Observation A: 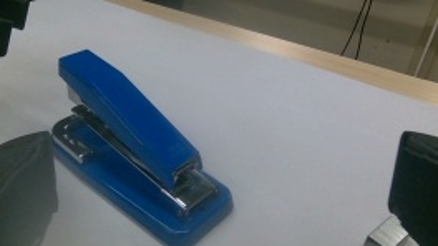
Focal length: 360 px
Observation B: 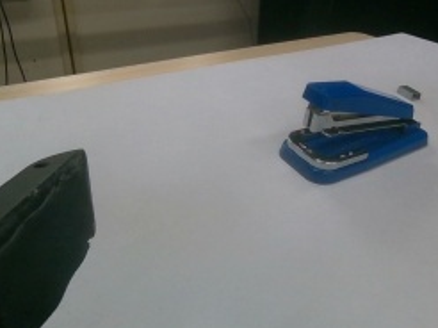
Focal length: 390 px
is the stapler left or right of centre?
Right

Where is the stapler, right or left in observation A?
Left

